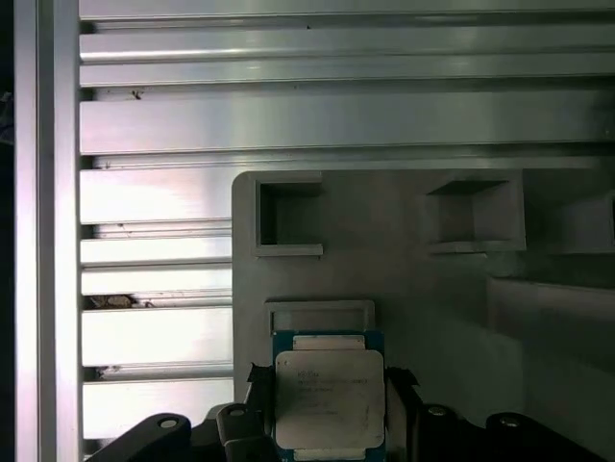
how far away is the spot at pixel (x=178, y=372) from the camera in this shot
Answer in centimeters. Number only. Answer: 21.3
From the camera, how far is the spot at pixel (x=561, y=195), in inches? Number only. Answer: 8.4
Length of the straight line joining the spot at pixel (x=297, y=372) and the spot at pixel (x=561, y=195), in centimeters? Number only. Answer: 17.9
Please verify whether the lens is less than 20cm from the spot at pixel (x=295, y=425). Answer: Yep
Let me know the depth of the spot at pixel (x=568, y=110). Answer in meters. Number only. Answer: 0.223
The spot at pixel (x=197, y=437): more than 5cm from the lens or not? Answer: Yep
